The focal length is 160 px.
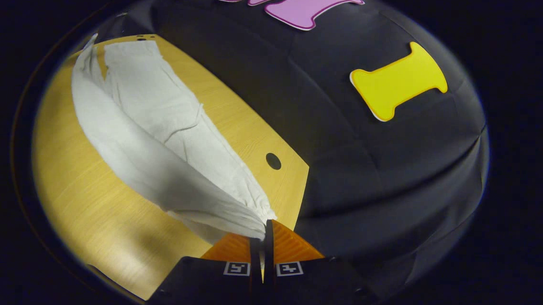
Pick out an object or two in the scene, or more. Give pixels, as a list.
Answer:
- table (87,204)
- trousers (154,137)

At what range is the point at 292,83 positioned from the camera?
0.395 metres

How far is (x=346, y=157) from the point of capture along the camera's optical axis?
479 mm

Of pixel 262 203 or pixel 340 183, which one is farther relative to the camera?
pixel 340 183

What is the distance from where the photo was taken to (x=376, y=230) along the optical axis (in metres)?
0.331

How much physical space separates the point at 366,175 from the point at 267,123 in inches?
16.40

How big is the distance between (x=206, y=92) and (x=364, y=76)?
452mm

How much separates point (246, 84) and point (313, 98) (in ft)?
0.745

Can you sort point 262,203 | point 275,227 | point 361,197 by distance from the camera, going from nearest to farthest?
1. point 275,227
2. point 262,203
3. point 361,197

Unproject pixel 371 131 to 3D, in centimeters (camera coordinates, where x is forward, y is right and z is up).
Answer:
(37.3, 29.2, 7.0)

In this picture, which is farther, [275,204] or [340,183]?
[340,183]

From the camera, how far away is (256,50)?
0.358m

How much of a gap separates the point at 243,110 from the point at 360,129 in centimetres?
37.8

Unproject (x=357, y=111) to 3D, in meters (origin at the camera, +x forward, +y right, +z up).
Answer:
(0.356, 0.237, 0.126)

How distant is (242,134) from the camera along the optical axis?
0.420 meters

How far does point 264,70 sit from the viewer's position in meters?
0.399

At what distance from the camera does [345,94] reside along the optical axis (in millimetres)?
338

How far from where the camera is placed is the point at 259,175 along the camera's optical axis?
37.0 centimetres
